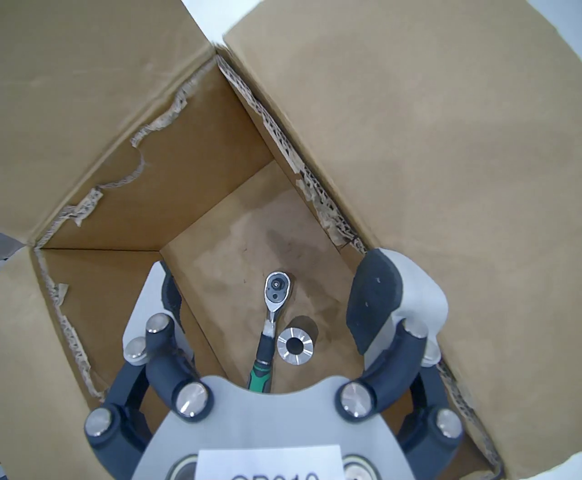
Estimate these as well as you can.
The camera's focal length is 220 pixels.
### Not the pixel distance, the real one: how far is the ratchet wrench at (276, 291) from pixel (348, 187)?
178 mm

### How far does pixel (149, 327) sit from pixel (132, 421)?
28 mm

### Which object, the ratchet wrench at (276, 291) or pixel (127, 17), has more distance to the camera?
the ratchet wrench at (276, 291)

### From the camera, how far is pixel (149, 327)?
80 mm

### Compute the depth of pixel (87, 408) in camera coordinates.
164 mm

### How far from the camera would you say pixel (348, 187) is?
107 mm

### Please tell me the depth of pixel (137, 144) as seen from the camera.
162 mm

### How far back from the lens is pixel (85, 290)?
214 mm

